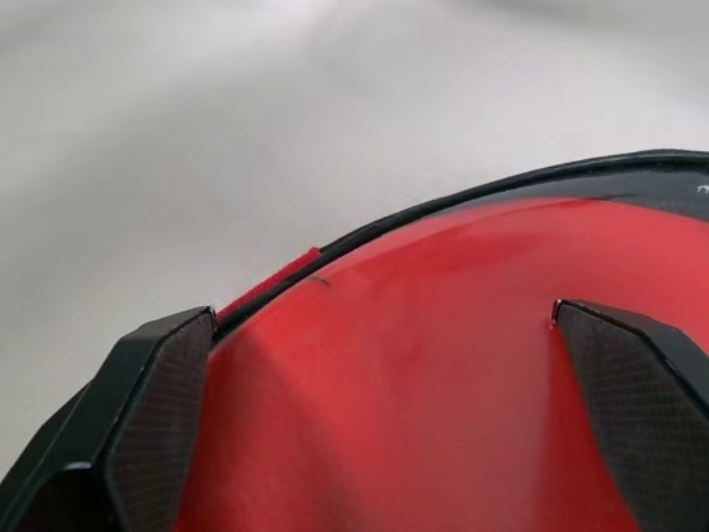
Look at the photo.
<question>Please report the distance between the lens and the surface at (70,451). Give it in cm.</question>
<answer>6 cm.</answer>
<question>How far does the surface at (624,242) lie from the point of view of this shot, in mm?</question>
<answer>116 mm.</answer>
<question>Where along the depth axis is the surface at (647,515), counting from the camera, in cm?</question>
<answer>7 cm.</answer>
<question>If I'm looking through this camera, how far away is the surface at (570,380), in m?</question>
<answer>0.10 m.</answer>
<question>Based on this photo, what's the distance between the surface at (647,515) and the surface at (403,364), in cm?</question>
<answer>5 cm.</answer>
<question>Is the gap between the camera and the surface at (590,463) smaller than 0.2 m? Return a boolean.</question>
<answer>True</answer>
